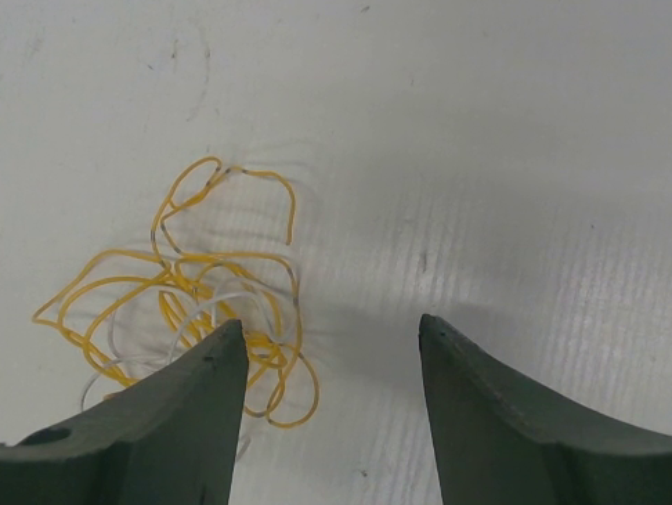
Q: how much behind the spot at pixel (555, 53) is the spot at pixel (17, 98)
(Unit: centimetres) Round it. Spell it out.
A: seven centimetres
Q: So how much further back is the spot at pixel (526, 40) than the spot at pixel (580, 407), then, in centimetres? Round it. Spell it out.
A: eleven centimetres
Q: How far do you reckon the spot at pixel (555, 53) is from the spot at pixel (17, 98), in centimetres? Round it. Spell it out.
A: twenty-four centimetres
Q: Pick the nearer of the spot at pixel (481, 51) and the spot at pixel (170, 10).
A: the spot at pixel (481, 51)
